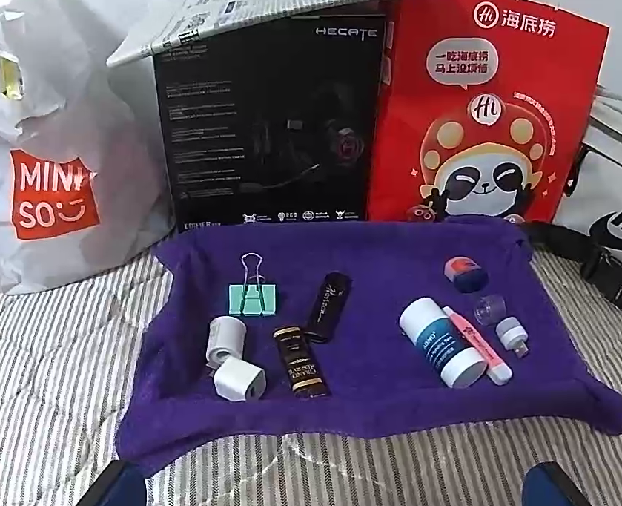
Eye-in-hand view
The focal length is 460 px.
> Find the depth of the white USB plug at (x=511, y=334).
[A] 18.0 centimetres
[B] 12.8 centimetres
[C] 35.5 centimetres
[D] 25.3 centimetres
C
> How far away from the viewer does the black Hecate box at (x=268, y=125) sit?
[A] 9.9 centimetres
[B] 42.8 centimetres
[C] 20.6 centimetres
B
> Which is at a greater distance from the camera, the red panda bag at (x=483, y=117) or the purple towel at (x=365, y=399)?
[A] the purple towel
[B] the red panda bag
B
> Give the depth of the white Miniso bag at (x=46, y=176) relative to the camera.
[A] 34.6 centimetres
[B] 18.6 centimetres
A
> The black lighter at (x=329, y=304) is how far from the camera?
[A] 39.3 centimetres
[B] 69.0 centimetres
A
> Tell me whether the orange-blue eraser at (x=465, y=273) is closer to the camera than the brown tube at (x=302, y=371).
[A] Yes
[B] No
B
> Quick one: the spot at pixel (x=310, y=443) or the teal binder clip at (x=253, y=295), which is farther out from the camera?
[A] the teal binder clip at (x=253, y=295)
[B] the spot at pixel (x=310, y=443)
A
> In this image, which is closer: the spot at pixel (x=297, y=58) or the spot at pixel (x=608, y=63)?
[A] the spot at pixel (x=608, y=63)
[B] the spot at pixel (x=297, y=58)
B
